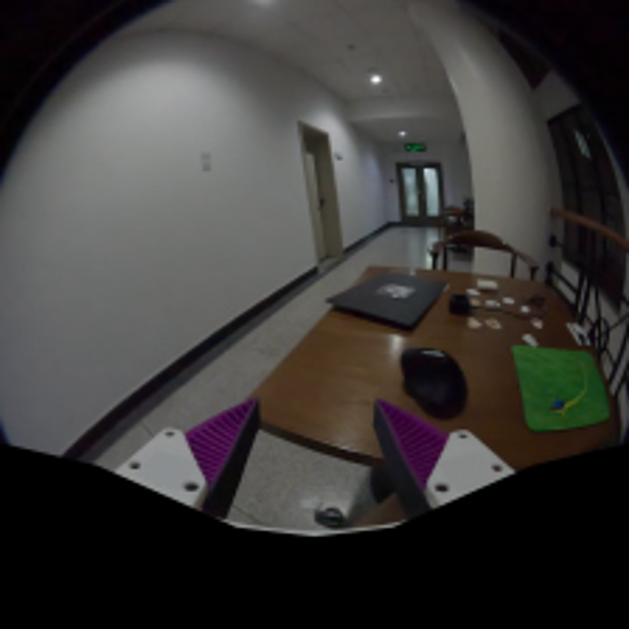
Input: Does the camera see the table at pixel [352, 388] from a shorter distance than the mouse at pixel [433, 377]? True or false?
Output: False
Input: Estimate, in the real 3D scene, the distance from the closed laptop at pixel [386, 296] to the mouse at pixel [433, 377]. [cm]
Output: Roughly 33.7 cm.
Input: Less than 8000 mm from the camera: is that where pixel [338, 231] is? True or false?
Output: True
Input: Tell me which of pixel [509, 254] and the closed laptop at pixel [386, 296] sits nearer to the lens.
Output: The closer one is the closed laptop at pixel [386, 296].
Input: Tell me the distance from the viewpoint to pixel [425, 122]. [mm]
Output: The camera is 3159 mm from pixel [425, 122].
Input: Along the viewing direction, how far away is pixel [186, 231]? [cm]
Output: The camera is 147.0 cm from pixel [186, 231].
